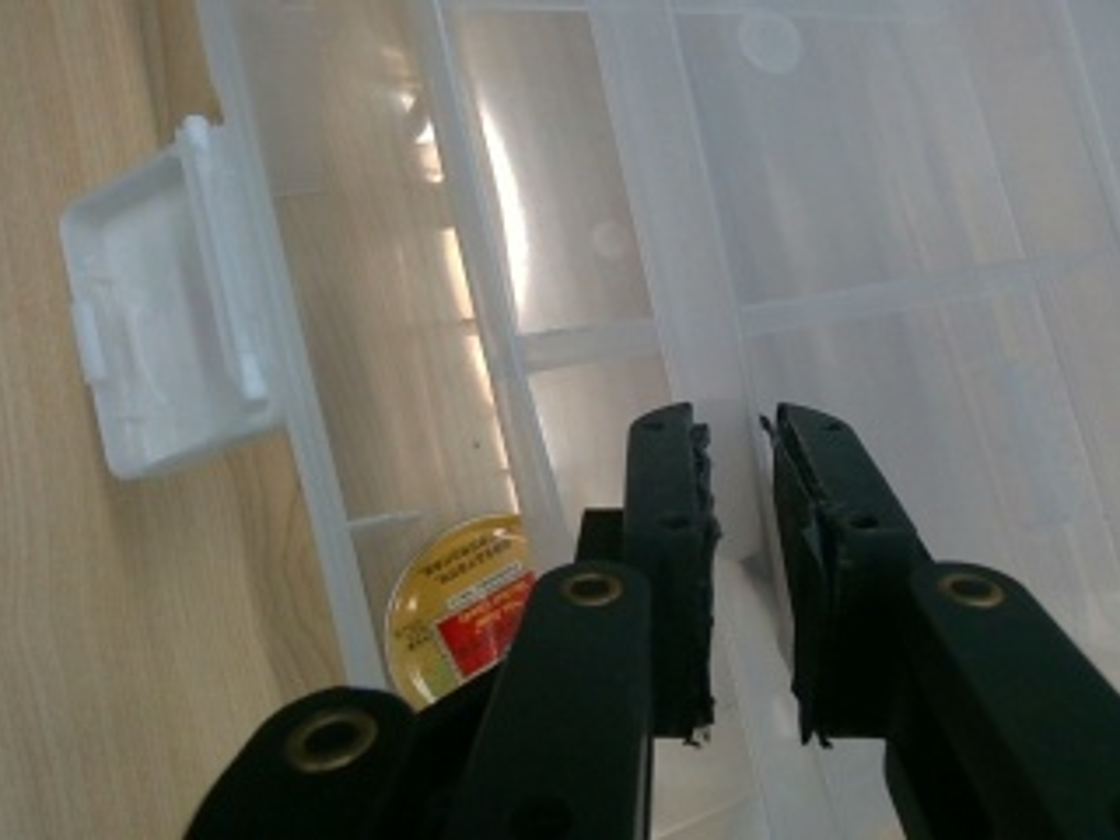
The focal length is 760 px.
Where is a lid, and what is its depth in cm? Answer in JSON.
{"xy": [155, 236], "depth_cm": 17.6}
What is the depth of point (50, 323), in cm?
22.1
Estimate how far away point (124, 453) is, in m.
0.172
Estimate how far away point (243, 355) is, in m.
0.150
